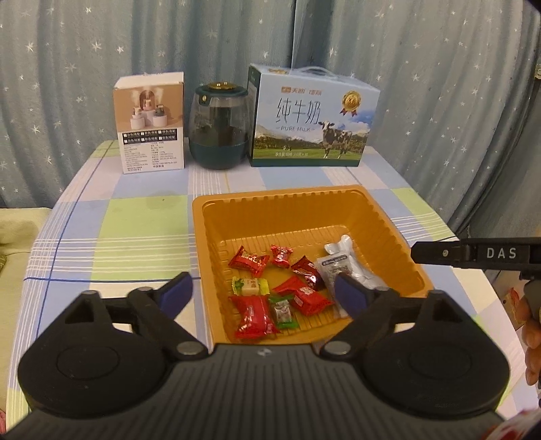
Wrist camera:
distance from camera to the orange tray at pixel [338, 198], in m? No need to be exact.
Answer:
~0.38 m
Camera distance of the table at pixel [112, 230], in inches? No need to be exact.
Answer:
~14 in
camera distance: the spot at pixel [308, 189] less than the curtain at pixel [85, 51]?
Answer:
yes
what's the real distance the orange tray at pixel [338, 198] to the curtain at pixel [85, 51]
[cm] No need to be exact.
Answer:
~71 cm
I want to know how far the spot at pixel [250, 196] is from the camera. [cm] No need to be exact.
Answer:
~34 cm
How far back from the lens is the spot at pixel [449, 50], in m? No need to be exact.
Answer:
~0.60 m
